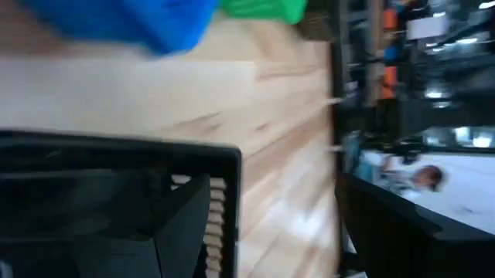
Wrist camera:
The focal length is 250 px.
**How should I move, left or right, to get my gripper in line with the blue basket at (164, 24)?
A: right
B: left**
B

